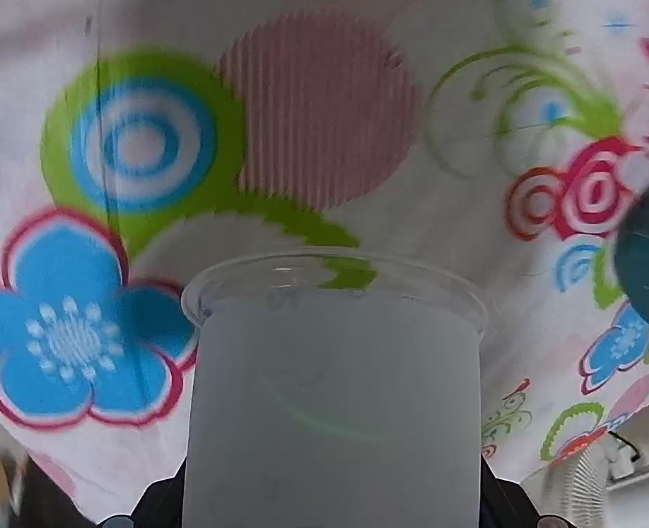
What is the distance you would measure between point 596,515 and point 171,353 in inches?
28.06

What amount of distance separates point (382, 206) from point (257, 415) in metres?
0.08

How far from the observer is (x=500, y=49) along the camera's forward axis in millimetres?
123

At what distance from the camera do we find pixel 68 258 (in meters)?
0.11

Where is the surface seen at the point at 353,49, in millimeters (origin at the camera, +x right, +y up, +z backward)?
(8, 61, -112)

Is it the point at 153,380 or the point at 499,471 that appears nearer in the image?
the point at 153,380

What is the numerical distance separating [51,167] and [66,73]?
2.6 cm

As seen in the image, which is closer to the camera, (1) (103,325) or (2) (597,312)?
(1) (103,325)

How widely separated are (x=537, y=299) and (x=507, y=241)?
0.132 ft

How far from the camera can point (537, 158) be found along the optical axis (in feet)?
0.48

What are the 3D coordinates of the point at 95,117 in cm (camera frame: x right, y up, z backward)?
(-6.0, 4.1, -10.0)

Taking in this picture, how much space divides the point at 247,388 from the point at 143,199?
0.07 metres

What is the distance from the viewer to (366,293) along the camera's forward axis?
83mm

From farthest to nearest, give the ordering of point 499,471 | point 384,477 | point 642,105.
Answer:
1. point 499,471
2. point 642,105
3. point 384,477

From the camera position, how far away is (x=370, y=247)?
14.3 centimetres

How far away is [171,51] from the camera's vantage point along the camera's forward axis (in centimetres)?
9.9

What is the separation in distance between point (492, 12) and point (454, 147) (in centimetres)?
4.9

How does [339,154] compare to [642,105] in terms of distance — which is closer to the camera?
[339,154]

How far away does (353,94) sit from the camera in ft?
0.39

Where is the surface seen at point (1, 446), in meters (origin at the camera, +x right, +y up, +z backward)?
(-0.852, -0.432, -0.829)

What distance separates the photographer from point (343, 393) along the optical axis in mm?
74

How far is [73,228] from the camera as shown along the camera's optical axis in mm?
110

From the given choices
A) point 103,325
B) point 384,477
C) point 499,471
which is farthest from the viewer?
point 499,471
